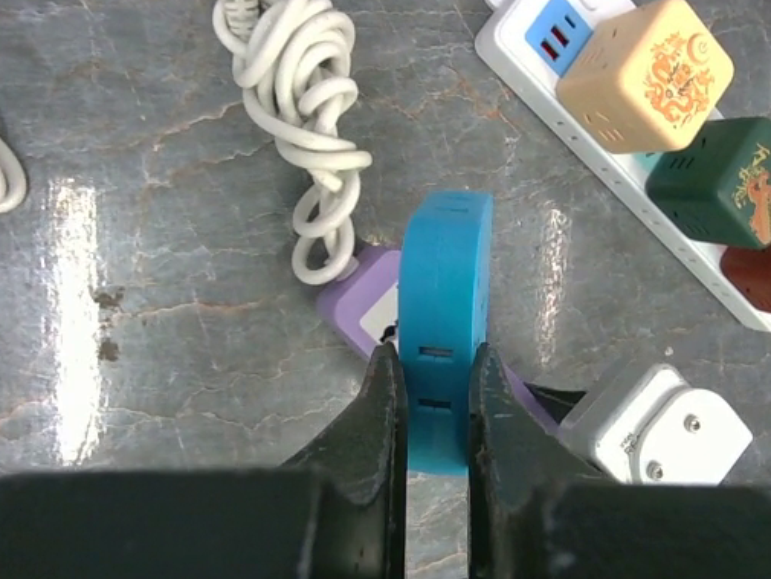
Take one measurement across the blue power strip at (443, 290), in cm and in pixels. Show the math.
Real span ≈ 6.6 cm
Edges: (434, 472), (448, 191)
Apparent span = √((448 − 434)² + (472 − 191)²) = 281 px
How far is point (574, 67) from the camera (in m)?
0.318
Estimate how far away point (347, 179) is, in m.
0.289
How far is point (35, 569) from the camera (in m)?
0.031
